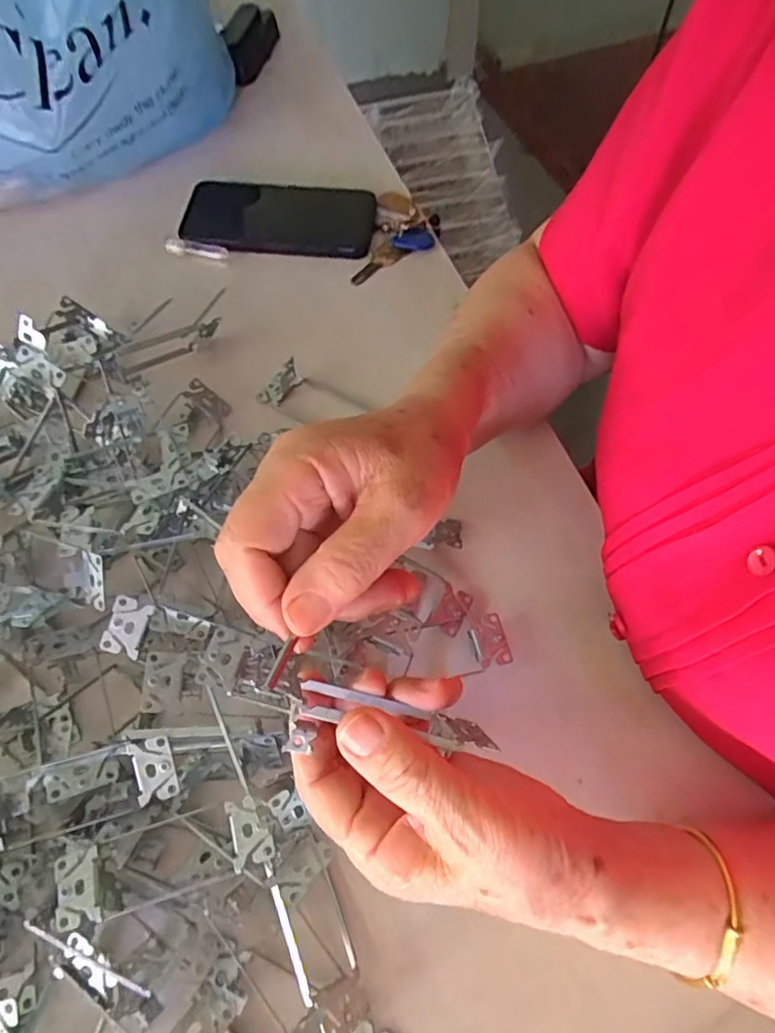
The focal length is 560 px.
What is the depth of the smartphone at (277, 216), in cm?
51.0
